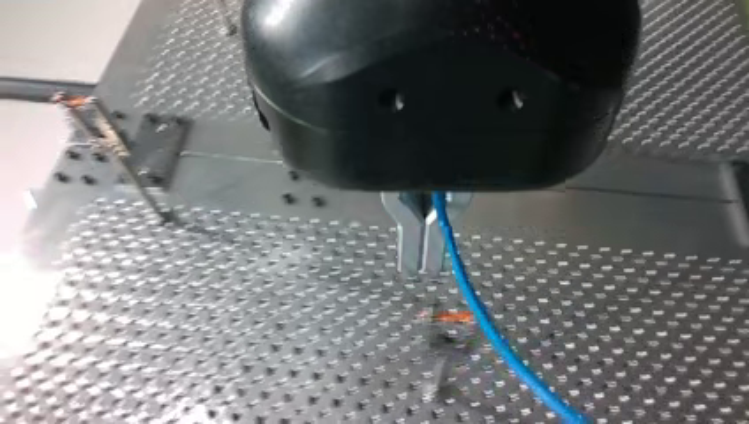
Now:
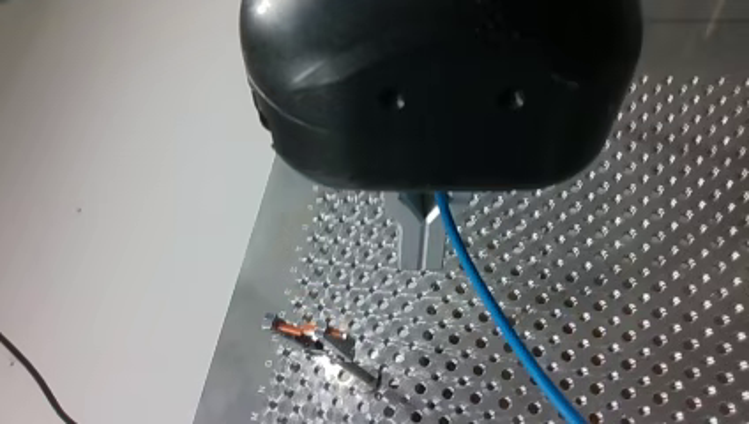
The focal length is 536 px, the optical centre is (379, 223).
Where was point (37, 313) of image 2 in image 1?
out of view
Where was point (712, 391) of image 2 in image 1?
out of view
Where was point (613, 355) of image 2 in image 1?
out of view
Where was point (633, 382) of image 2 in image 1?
out of view
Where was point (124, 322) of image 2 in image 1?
out of view
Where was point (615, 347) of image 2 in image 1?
out of view
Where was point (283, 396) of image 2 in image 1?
out of view
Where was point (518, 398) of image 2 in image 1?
out of view
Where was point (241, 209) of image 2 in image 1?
out of view
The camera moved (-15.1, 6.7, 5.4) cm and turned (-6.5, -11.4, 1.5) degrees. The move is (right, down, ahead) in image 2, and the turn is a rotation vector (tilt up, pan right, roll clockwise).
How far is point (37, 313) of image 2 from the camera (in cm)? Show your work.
Match in image 1: out of view, so can't triangulate
Estimated depth ≈ 58.2 cm
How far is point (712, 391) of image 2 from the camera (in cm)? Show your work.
Match in image 1: out of view, so can't triangulate
Estimated depth ≈ 36.2 cm
